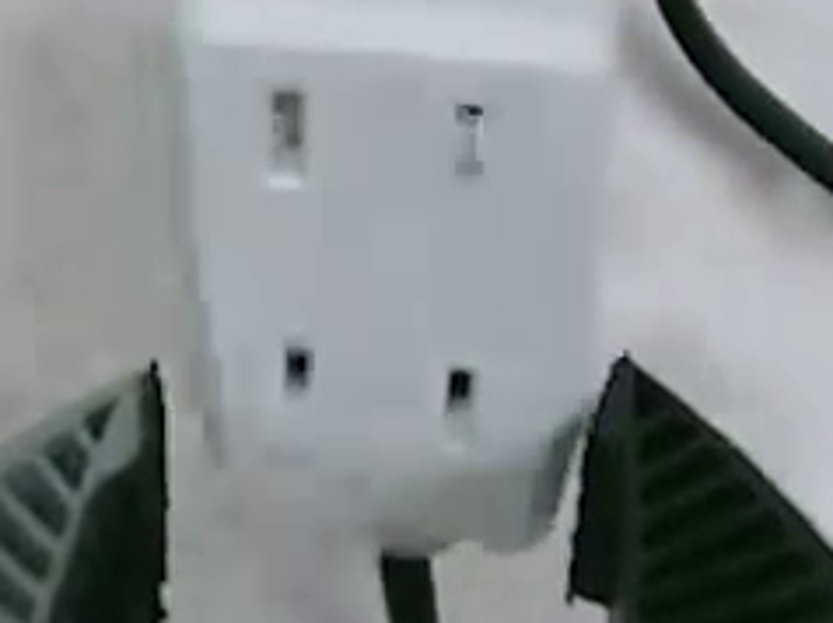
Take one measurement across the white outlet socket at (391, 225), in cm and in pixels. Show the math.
True size: about 3.0 cm
Edges: (183, 225), (600, 225)
Apparent size = 600 - 183 = 417 px
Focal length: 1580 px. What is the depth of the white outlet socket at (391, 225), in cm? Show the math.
Distance from the camera = focal length * true size / apparent size = 1580 * 3.0 / 417 = 11.4 cm
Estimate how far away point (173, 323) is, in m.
0.185
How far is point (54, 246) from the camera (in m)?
0.187
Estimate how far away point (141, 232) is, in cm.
18.3
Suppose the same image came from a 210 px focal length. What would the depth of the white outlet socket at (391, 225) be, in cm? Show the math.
Distance from the camera = focal length * true size / apparent size = 210 * 3.0 / 417 = 1.5 cm
